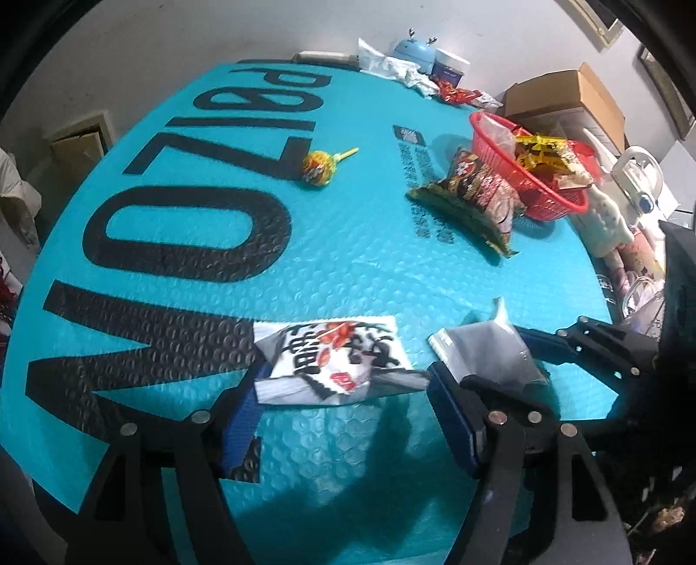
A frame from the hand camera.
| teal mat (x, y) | (348, 261) |
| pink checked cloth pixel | not in view |
